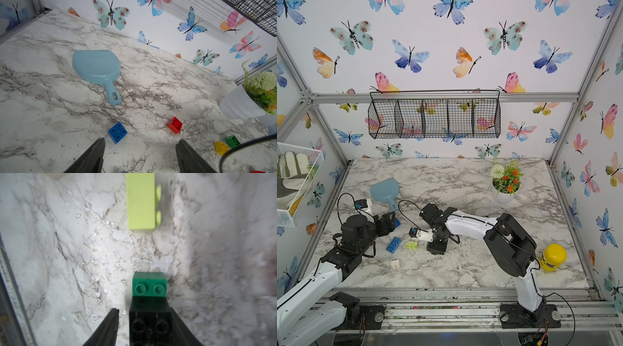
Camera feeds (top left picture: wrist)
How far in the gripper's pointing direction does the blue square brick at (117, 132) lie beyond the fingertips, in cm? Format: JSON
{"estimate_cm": 8.9}

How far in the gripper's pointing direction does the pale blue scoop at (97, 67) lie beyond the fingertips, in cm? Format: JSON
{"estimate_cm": 21.7}

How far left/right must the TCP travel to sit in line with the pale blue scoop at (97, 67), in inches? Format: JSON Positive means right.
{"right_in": -4.9}

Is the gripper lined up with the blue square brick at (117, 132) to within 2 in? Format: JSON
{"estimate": false}

